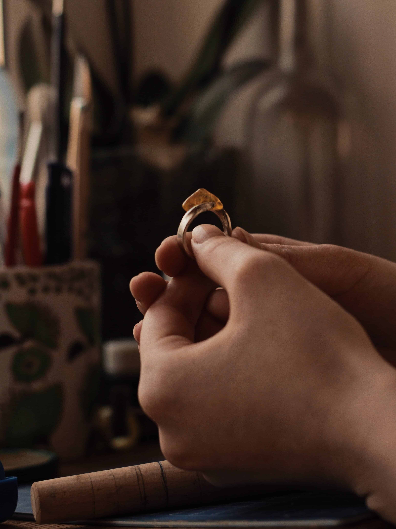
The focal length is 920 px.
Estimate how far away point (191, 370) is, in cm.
36.7
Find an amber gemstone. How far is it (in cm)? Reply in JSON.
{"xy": [201, 199], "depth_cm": 42.3}
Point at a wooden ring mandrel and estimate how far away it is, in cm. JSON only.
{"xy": [124, 492], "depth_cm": 41.5}
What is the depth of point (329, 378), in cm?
35.3
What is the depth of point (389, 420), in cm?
34.2
